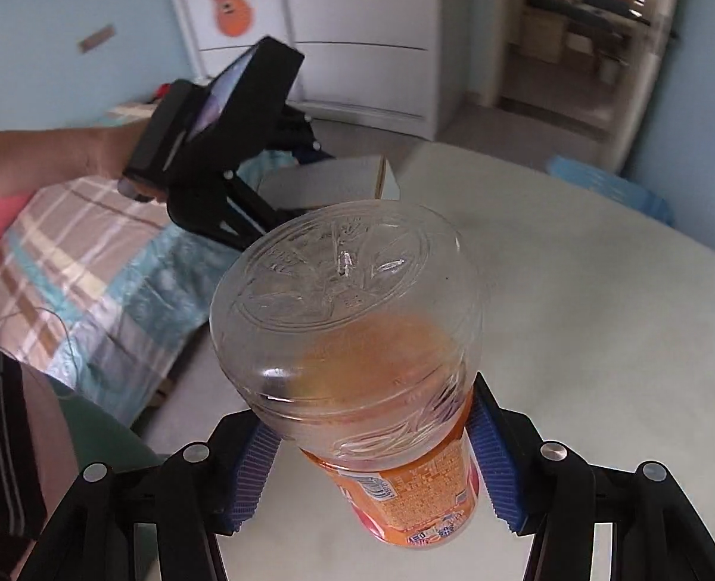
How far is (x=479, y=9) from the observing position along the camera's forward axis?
58.68 inches

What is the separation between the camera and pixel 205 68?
2172 millimetres

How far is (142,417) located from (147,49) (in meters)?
2.371

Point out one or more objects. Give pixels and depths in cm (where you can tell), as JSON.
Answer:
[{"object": "striped cover", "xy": [90, 273], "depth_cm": 91.3}, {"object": "clear plastic bottle", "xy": [352, 320]}]

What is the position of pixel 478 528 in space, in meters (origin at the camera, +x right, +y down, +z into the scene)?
(0.099, 0.199, 0.246)

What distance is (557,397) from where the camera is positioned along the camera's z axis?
0.989 ft

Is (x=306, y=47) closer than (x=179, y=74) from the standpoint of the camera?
Yes

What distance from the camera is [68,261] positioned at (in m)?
0.970

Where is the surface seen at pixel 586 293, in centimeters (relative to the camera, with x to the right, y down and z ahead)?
(26.1, 0.3, 36.0)

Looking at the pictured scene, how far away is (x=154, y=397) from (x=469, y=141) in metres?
1.855

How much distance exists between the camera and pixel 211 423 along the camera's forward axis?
3.487 feet

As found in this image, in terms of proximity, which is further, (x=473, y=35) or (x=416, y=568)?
(x=473, y=35)

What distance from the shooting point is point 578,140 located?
1.788 meters

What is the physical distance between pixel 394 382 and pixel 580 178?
46.39 inches

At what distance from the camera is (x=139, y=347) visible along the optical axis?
94.7 cm

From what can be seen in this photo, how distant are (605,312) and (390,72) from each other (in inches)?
67.78

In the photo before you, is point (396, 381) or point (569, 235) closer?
point (396, 381)

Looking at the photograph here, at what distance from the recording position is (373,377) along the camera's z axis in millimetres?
80
